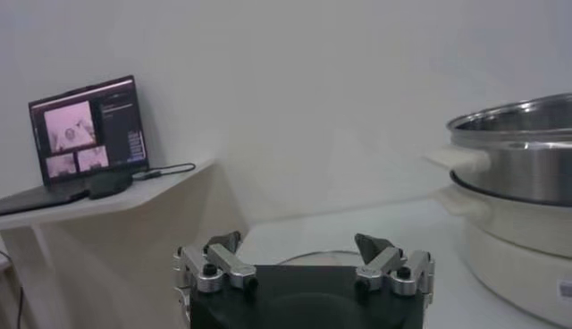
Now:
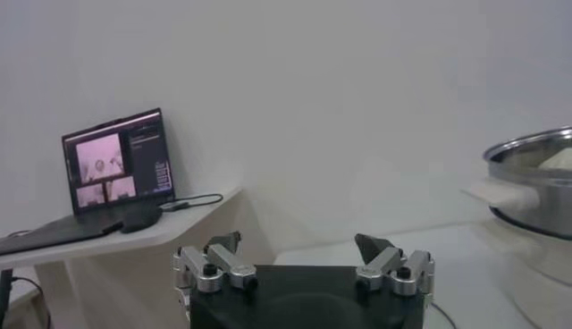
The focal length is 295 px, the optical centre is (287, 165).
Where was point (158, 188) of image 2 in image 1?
[132, 158]
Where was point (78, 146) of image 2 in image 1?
[46, 113]
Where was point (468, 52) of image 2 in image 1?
[444, 26]
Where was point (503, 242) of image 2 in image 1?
[457, 205]
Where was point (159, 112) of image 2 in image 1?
[132, 79]
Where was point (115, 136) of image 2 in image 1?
[86, 104]
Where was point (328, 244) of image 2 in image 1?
[302, 215]
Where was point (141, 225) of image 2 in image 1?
[110, 192]
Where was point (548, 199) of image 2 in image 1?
[500, 163]
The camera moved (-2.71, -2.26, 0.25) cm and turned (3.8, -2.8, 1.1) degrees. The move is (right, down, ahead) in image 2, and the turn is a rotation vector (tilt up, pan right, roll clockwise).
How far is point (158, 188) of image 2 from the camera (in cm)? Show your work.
Match in image 1: (132, 158)
Lens distortion: small
Corrected for the turn = (132, 158) rotated by (-3.8, 2.8, -1.1) degrees = (150, 180)
Parallax in x = 150 - 158 = -8 px, too small to triangulate
Depth by eye ≈ 83.4 cm
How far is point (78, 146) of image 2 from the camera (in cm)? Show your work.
Match in image 1: (46, 113)
Lens distortion: small
Corrected for the turn = (46, 113) rotated by (-3.8, 2.8, -1.1) degrees = (70, 139)
Parallax in x = 70 - 78 = -8 px, too small to triangulate
Depth by eye ≈ 90.3 cm
